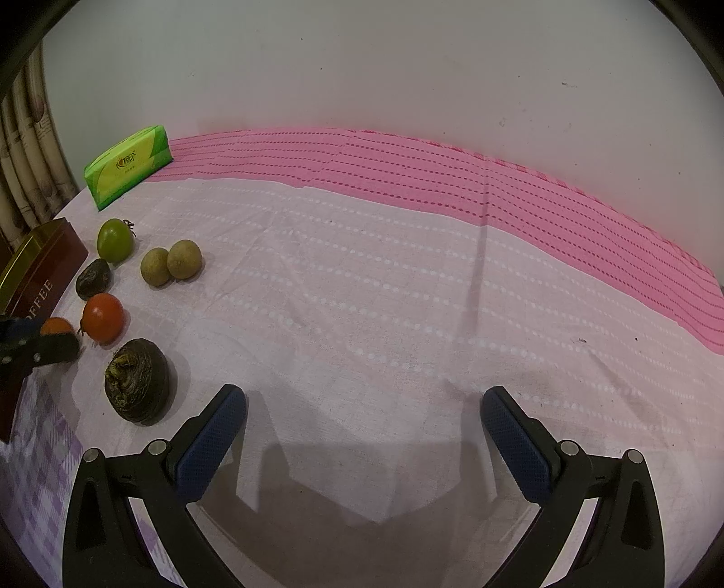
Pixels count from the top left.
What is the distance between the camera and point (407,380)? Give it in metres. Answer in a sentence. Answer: The depth of point (407,380) is 0.115 metres.
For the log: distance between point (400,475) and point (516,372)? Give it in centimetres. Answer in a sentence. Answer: Taking depth into account, point (400,475) and point (516,372) are 7.1 centimetres apart.
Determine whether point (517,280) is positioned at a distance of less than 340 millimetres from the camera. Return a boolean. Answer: true
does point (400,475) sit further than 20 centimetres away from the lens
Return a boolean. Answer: false
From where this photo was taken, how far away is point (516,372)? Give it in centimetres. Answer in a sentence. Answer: Along the camera's viewing axis, point (516,372) is 11.4 centimetres out.
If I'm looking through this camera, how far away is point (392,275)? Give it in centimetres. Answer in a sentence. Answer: The distance from the camera to point (392,275) is 15.1 centimetres.
